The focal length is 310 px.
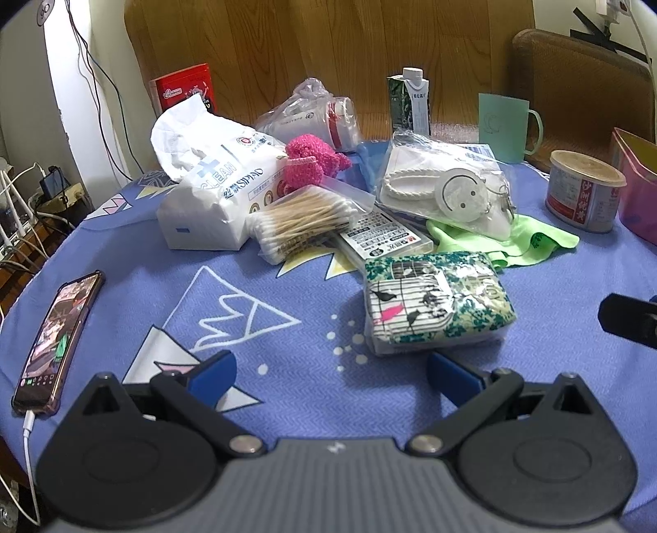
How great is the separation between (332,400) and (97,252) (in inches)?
13.52

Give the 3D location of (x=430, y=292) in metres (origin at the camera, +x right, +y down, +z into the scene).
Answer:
(0.047, 0.006, 0.146)

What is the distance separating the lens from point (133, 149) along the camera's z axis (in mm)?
559

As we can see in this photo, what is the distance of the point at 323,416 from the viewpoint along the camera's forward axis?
0.421ft

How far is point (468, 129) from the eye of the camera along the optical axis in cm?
42.2

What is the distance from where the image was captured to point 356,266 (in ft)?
0.655

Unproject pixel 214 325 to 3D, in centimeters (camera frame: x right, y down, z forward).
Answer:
(-7.5, 2.9, 17.8)

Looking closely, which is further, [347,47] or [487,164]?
[347,47]

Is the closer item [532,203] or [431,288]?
[431,288]

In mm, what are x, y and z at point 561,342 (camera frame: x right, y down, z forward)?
(125, 34, 132)

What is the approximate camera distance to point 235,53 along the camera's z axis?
1.348 feet

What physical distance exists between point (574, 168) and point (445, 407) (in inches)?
9.09

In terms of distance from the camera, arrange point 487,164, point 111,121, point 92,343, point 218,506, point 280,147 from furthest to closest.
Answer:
point 111,121
point 280,147
point 487,164
point 92,343
point 218,506

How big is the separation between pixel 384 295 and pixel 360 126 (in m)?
0.408

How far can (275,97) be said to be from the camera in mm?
468

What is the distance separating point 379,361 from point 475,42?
0.503 m

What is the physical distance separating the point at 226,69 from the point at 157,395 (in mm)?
570

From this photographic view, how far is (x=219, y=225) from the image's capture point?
22.2 centimetres

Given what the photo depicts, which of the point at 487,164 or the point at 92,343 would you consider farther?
the point at 487,164

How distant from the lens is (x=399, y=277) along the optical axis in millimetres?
155

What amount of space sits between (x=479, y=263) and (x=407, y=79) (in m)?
0.307

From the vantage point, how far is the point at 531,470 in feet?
0.140

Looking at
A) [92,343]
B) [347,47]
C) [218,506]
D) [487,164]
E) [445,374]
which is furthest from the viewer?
[347,47]
